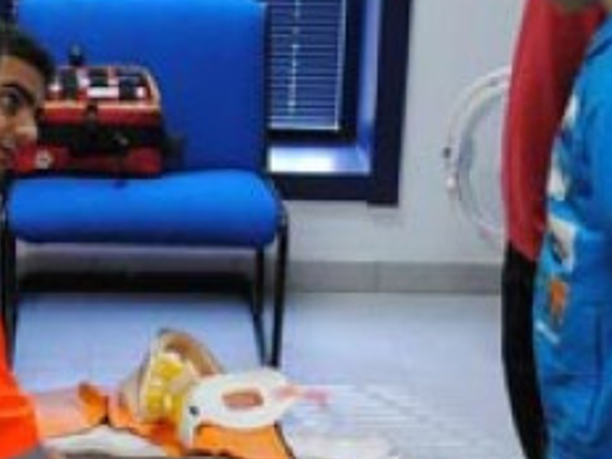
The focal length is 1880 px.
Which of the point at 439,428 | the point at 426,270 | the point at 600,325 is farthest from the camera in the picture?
the point at 426,270

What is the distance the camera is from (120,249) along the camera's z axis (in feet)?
14.8

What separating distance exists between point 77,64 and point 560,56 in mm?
1868

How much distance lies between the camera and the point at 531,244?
2488mm

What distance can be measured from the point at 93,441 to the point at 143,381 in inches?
7.6

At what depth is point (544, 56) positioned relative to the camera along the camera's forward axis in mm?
2377

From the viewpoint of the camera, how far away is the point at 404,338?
168 inches

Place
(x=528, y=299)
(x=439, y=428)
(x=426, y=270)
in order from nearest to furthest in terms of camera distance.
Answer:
1. (x=528, y=299)
2. (x=439, y=428)
3. (x=426, y=270)

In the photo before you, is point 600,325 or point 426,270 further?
point 426,270

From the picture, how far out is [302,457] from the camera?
351cm

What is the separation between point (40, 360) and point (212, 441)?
64cm

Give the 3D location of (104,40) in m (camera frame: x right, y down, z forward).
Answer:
(-0.44, -0.41, 4.09)

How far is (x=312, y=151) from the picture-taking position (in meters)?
4.67

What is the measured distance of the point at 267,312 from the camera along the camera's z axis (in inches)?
172

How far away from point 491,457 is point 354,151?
1246mm

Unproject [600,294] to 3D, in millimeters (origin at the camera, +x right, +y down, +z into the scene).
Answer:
(289, 64, 1898)

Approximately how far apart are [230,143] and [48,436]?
34.2 inches

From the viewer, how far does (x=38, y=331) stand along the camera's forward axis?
4.16m

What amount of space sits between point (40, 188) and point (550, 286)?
2.04m

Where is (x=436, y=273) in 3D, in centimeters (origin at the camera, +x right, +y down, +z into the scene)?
(31, 10, 457)

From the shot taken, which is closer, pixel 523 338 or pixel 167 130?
pixel 523 338

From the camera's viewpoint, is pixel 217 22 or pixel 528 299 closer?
pixel 528 299

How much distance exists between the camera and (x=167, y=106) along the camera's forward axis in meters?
4.07
